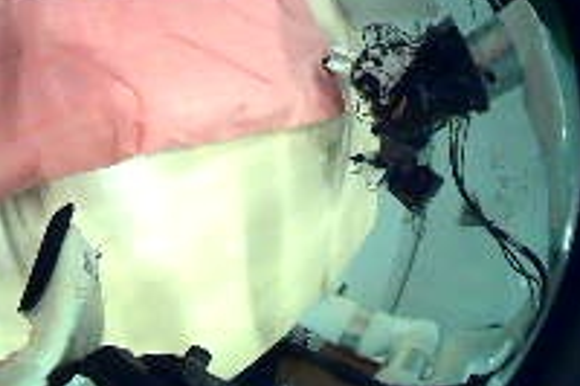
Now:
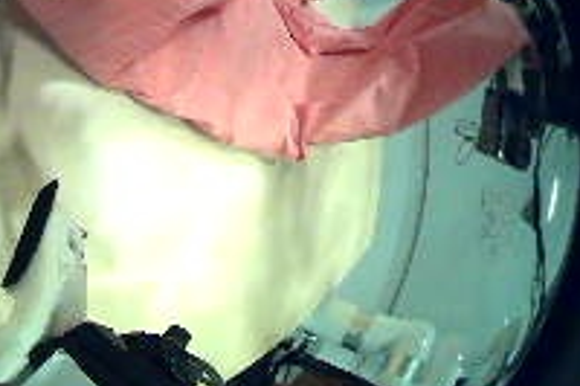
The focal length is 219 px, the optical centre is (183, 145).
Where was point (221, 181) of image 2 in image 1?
[133, 238]
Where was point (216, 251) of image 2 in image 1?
[147, 303]
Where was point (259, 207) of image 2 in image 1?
[197, 250]
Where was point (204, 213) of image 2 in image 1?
[119, 274]
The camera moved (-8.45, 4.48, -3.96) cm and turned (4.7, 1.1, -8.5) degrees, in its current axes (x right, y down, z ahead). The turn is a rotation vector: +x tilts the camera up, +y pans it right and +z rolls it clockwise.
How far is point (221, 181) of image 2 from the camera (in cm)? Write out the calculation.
In image 1: (133, 238)
Lens distortion: too large to triangulate
Estimated depth ≈ 18.8 cm
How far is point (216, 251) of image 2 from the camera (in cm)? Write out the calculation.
In image 1: (147, 303)
Lens distortion: too large to triangulate
Estimated depth ≈ 18.8 cm
